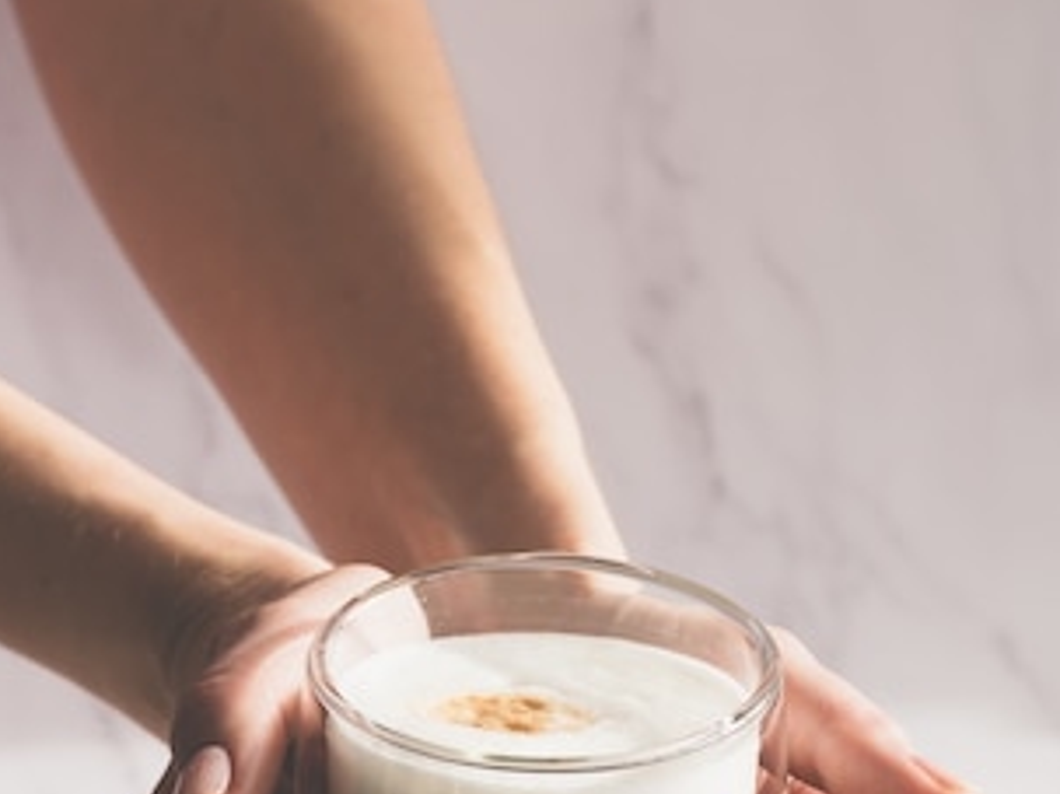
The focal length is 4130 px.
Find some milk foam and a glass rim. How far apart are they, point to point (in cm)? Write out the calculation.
Milk foam: pixel (543, 764), depth ≈ 70.9 cm
Glass rim: pixel (557, 764), depth ≈ 70.9 cm
Offset in the image plane ≈ 0.2 cm
Depth offset = 70.9 − 70.9 = 0.0 cm
Total distance = √(offset in the image plane² + depth offset²) = √(0.2² + 0.0²) = 0.2 cm
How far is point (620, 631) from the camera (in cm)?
77.7
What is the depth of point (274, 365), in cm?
98.5
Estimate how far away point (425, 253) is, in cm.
95.1
